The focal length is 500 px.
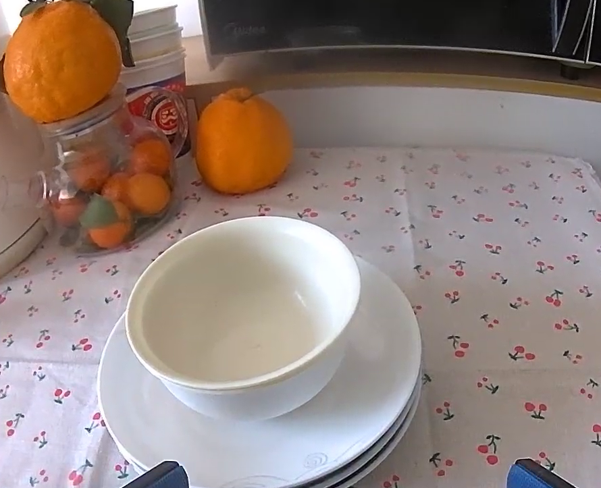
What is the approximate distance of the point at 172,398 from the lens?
262 mm

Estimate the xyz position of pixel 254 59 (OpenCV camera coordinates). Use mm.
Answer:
(-58, -223, 577)

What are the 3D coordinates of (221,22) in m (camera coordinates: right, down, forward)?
(-0.079, -0.219, 0.457)

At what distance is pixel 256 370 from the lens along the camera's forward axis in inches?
9.89

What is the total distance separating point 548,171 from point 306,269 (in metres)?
0.343

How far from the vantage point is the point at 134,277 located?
38.9cm

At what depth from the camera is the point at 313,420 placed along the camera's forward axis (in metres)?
0.241

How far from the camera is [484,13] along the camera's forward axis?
42.8 cm

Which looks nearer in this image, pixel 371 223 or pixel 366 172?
pixel 371 223

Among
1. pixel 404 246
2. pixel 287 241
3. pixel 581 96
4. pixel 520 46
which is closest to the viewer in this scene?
pixel 287 241

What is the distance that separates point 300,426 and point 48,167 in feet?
1.044

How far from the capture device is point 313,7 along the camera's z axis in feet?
1.458

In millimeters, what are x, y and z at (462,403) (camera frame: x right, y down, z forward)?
(94, 91, 271)

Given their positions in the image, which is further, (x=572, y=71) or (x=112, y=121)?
(x=572, y=71)

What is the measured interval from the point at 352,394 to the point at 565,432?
12.9cm

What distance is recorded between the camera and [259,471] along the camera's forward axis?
220 millimetres

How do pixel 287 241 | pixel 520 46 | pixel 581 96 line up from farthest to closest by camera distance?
pixel 581 96 → pixel 520 46 → pixel 287 241

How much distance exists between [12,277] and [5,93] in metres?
0.172

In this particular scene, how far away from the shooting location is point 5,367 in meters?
0.332

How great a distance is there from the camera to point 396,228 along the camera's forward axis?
417 mm

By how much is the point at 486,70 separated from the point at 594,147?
0.161 m

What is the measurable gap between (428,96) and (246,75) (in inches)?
7.86

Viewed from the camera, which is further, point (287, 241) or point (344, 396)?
point (287, 241)
